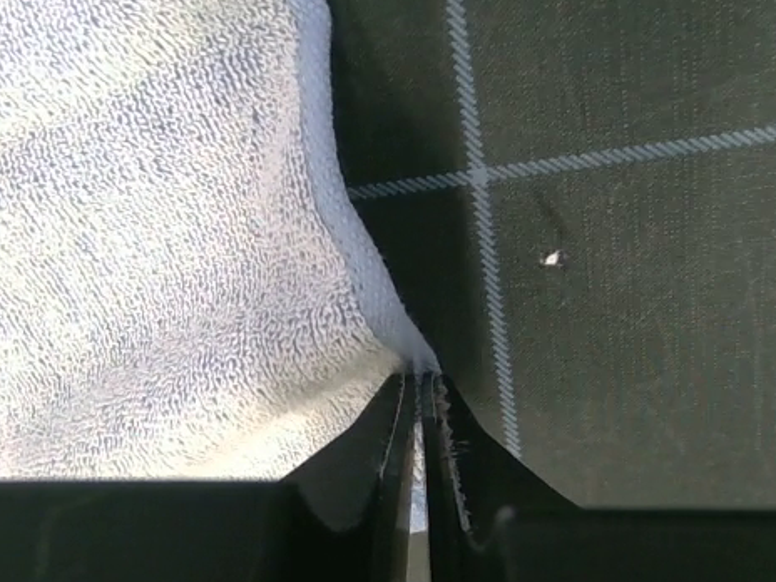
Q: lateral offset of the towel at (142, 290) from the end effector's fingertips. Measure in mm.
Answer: Left 61 mm.
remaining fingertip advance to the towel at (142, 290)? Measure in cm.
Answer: Around 1.5 cm.
